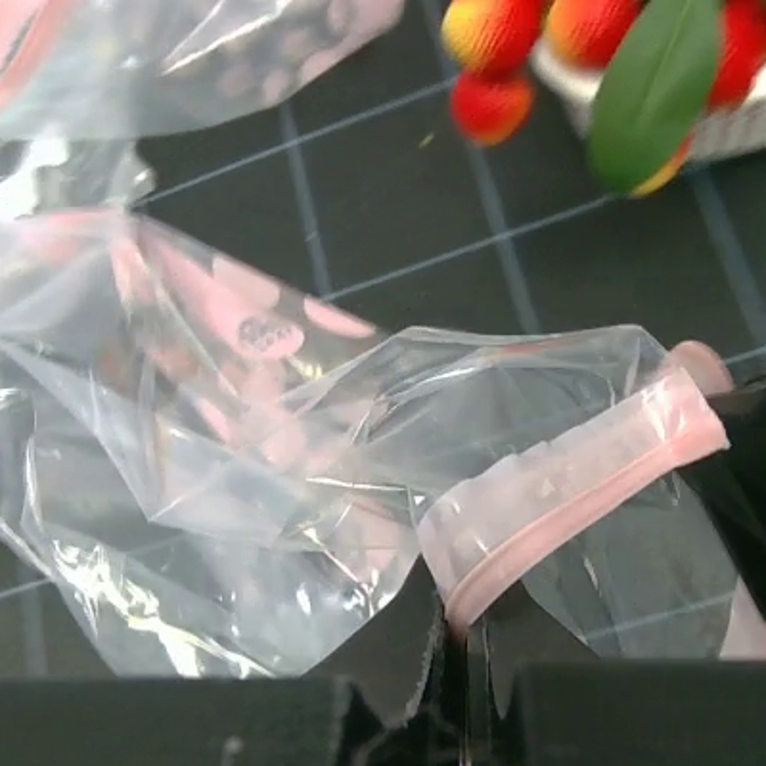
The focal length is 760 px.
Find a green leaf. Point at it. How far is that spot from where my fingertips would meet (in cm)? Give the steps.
Where the fingertips would meet: at (465, 555), depth ≈ 14.9 cm
Green leaf: at (657, 81), depth ≈ 27.5 cm
Ahead = object depth − fingertip depth = 27.5 − 14.9 = 12.6 cm
Right of the fingertips ≈ 6.8 cm
Down from the fingertips ≈ -15.9 cm
Total distance = √(ahead² + right² + down²) = √(12.6² + 6.8² + (-15.9)²) = 21.4 cm
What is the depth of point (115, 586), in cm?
38.7
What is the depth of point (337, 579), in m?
0.34
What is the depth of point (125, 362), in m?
0.41
